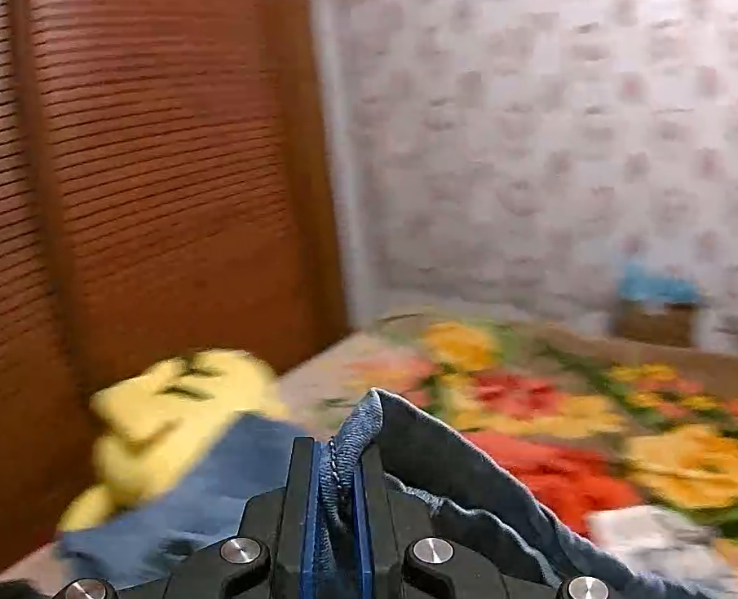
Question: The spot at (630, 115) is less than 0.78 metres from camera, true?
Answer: No

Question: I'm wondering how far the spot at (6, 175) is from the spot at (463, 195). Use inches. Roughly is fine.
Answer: 71 inches

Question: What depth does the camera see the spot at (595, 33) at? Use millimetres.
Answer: 1704 millimetres

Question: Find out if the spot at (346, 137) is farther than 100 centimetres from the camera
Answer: Yes

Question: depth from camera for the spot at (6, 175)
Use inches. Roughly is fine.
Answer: 29 inches

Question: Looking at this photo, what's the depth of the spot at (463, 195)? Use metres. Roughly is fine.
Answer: 2.19 metres

